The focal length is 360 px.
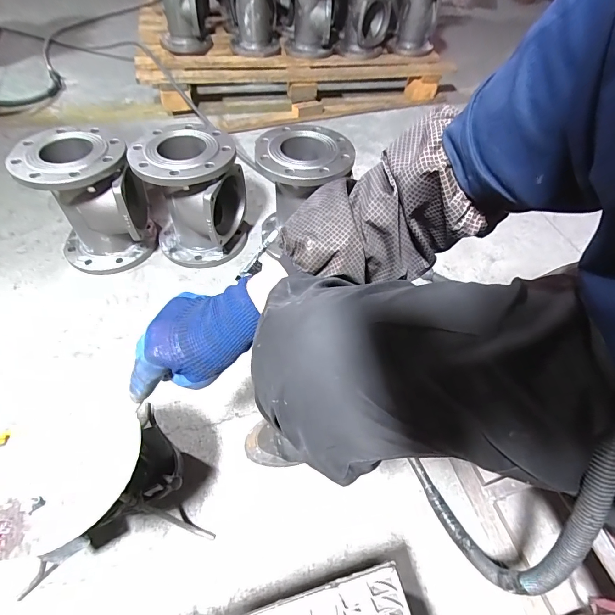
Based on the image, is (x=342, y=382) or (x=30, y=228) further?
(x=30, y=228)

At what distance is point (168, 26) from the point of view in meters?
1.439

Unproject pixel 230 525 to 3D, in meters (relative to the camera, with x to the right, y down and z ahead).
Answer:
(-0.116, 0.328, 0.543)

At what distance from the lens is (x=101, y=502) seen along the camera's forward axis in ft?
1.129

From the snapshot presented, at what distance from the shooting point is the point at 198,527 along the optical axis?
0.532 meters

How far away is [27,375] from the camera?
0.681 meters

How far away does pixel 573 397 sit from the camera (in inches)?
10.13

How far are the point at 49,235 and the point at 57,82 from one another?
2.768ft

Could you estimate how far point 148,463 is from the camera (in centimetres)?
48.2

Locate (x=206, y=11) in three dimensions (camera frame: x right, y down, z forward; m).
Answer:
(-0.404, -1.183, 1.437)

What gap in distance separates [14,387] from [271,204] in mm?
738

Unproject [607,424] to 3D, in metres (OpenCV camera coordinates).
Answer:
(0.219, 0.085, 0.262)

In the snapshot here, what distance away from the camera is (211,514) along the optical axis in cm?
54.9

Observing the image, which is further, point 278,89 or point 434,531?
point 278,89

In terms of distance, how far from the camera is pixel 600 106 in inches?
6.27

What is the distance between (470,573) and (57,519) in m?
0.527

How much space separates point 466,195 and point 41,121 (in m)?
1.487

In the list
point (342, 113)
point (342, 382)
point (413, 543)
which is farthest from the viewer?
point (342, 113)

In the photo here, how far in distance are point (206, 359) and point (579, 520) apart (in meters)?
0.344

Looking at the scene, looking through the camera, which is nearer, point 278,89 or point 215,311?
point 215,311

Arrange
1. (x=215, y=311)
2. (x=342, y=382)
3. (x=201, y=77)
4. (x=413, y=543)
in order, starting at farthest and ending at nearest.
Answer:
(x=201, y=77) → (x=413, y=543) → (x=215, y=311) → (x=342, y=382)

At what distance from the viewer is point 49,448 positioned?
14.43 inches

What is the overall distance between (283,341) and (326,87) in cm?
157.7
